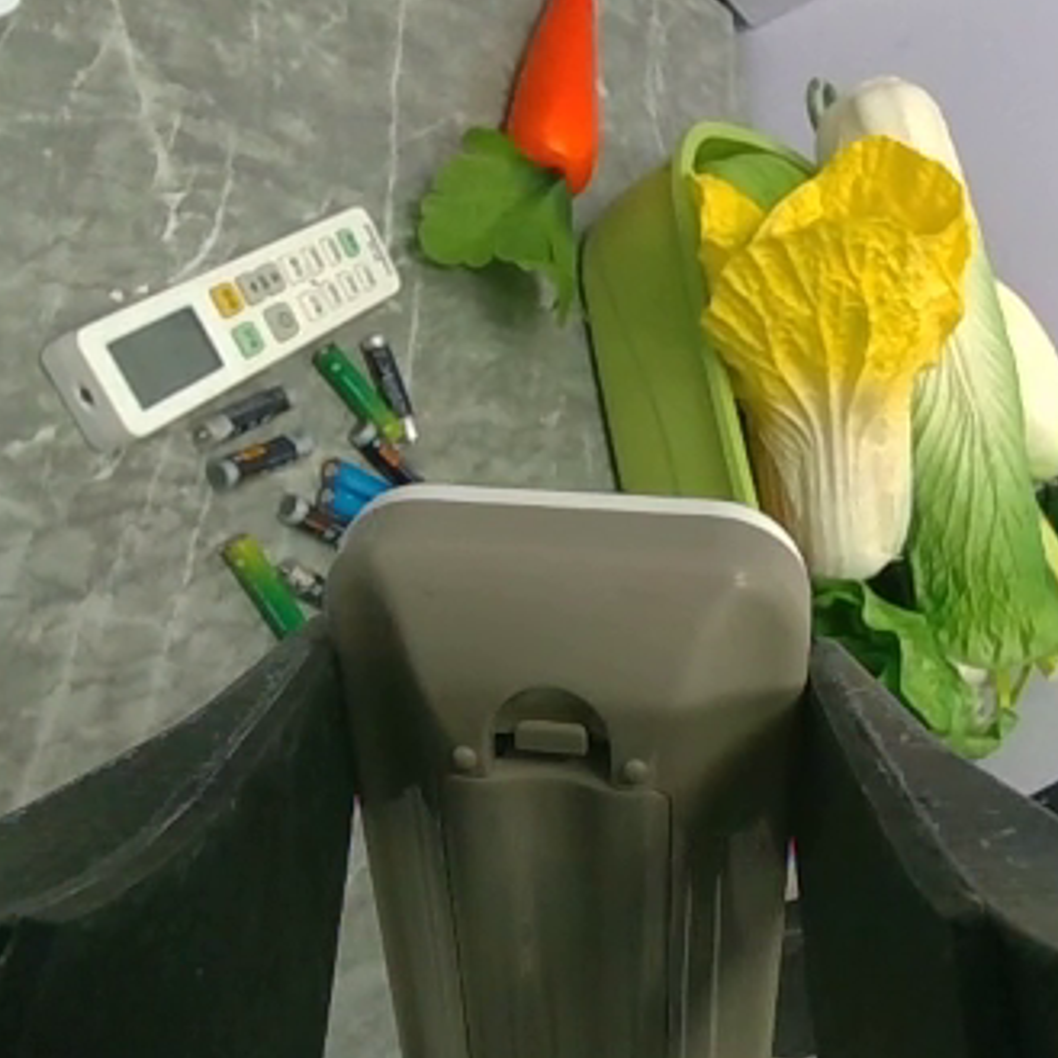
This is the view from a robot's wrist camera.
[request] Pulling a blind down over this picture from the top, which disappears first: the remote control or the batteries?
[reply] the batteries
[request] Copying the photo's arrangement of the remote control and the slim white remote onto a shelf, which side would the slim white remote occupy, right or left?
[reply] left
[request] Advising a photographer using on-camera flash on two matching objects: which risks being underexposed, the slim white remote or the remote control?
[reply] the slim white remote
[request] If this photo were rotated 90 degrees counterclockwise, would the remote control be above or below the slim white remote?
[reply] above
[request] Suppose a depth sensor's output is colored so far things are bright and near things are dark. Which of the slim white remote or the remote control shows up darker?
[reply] the remote control
